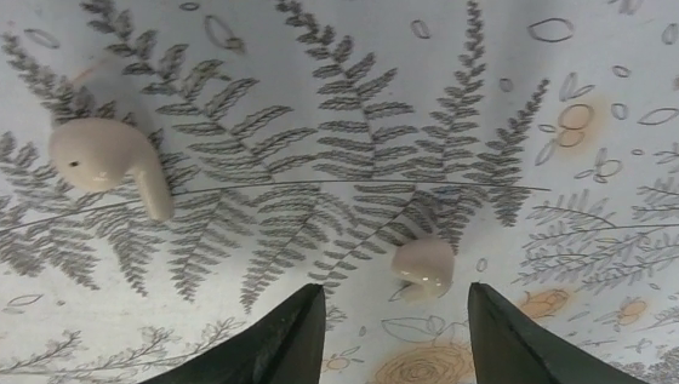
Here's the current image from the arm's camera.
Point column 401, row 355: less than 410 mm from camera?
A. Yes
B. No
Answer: A.
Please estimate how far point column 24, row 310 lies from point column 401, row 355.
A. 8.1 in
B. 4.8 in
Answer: B.
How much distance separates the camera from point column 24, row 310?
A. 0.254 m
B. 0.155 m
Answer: B.
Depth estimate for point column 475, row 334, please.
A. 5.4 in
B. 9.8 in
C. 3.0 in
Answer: A.
